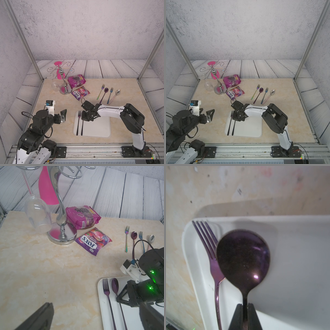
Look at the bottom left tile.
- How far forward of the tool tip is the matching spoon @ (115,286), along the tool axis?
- 193 millimetres
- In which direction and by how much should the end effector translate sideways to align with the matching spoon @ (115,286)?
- right: 88 millimetres
